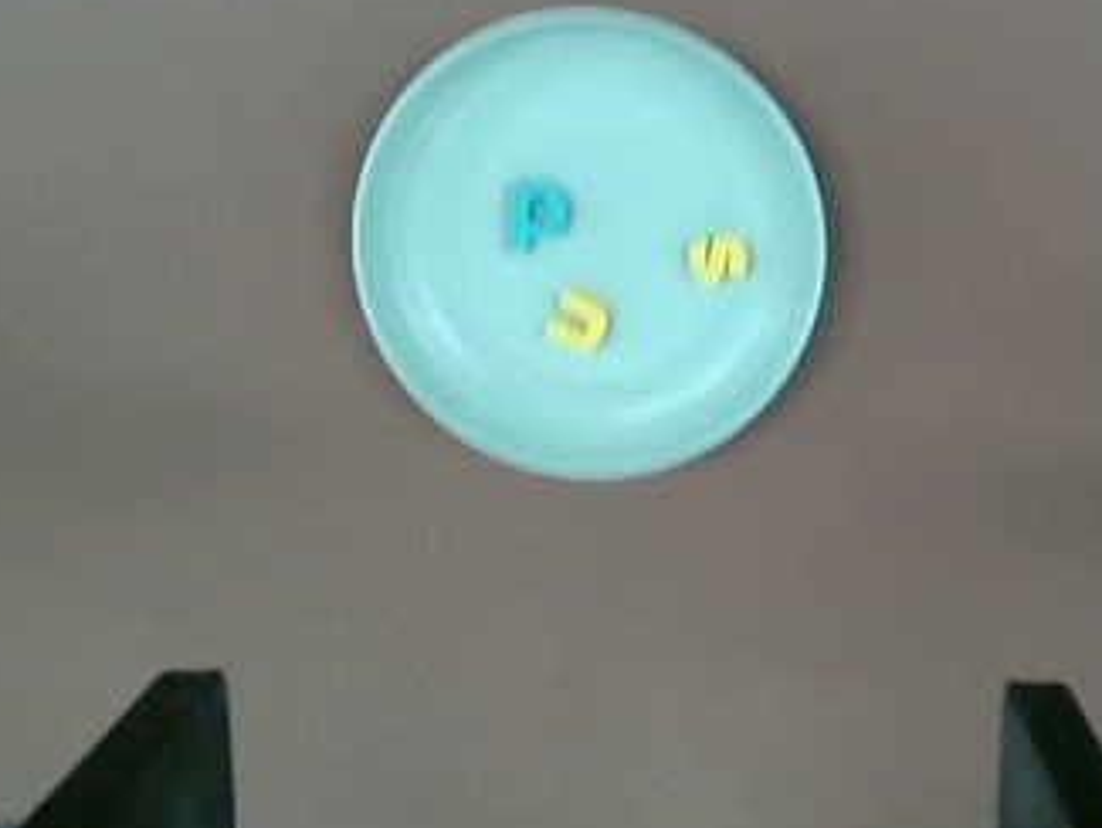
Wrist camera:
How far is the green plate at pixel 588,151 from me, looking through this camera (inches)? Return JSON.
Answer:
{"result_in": 22.1}
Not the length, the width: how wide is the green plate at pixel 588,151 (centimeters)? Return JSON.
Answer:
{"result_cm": 19.8}
